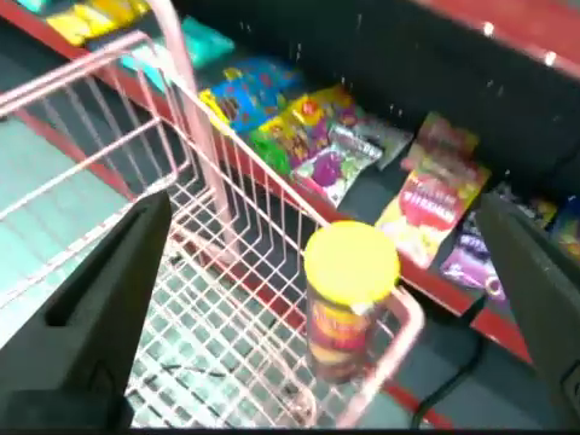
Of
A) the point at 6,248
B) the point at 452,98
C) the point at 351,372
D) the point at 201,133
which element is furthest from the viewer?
the point at 6,248

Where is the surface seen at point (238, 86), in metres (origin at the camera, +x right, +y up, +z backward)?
(-0.096, 0.249, -0.753)

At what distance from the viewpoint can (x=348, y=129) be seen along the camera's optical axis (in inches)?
28.59

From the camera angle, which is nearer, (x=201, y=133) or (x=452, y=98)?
(x=201, y=133)

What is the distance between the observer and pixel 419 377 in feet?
3.036

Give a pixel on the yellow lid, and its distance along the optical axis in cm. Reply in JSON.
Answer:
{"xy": [352, 261], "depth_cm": 28.5}

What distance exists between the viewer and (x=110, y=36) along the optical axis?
2.775 feet

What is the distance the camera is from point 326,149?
70.6cm

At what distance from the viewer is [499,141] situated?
2.369 feet

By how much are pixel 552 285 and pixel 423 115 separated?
29.55 inches

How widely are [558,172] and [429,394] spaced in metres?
0.562

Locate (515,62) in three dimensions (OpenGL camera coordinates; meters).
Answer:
(0.362, 0.248, -0.621)

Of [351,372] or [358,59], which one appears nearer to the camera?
[351,372]

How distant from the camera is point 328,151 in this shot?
2.300ft

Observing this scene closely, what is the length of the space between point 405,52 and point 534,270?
27.83 inches

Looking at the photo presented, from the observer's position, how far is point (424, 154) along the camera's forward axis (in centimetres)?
74.7

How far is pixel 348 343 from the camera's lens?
329 mm

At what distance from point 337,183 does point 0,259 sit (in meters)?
1.080
